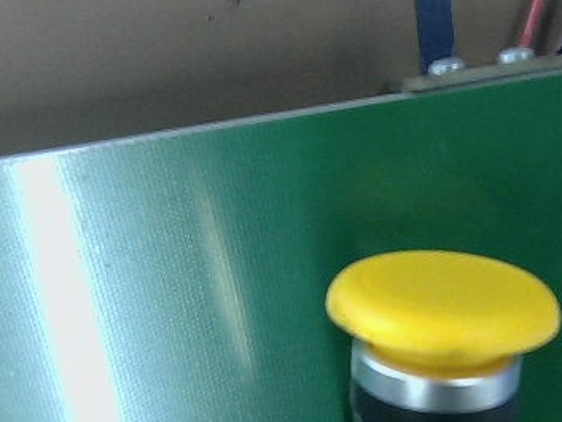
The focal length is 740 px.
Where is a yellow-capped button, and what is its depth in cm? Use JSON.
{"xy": [441, 314], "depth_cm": 12.7}
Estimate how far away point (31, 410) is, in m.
0.170
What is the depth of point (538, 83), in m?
0.149
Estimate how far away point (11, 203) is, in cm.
15.7
